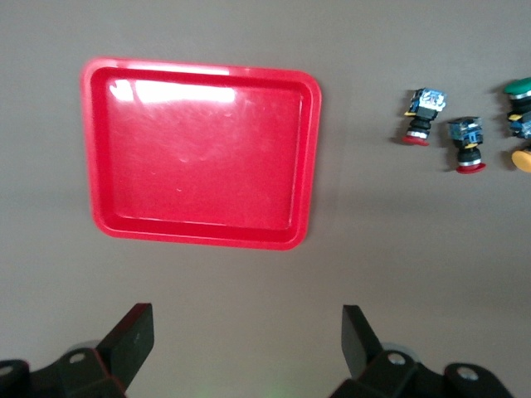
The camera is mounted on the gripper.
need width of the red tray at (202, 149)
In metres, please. 0.333 metres wide.
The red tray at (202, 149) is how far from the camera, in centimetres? Approximately 48.9 centimetres.
